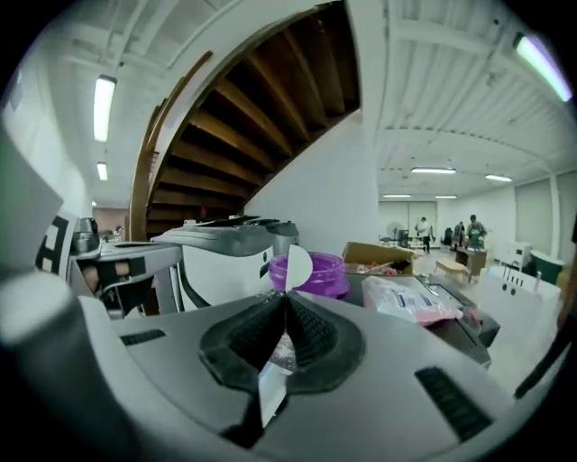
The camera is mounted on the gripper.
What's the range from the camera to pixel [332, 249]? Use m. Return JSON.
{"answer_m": 1.60}

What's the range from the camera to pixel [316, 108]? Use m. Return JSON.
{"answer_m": 1.09}

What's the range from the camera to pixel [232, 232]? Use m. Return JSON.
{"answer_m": 0.56}

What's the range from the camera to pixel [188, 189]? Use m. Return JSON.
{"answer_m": 1.27}

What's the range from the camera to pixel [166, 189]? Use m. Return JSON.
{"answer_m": 1.07}

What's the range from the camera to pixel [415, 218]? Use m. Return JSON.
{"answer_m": 3.75}

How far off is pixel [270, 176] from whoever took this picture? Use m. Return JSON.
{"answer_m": 1.73}

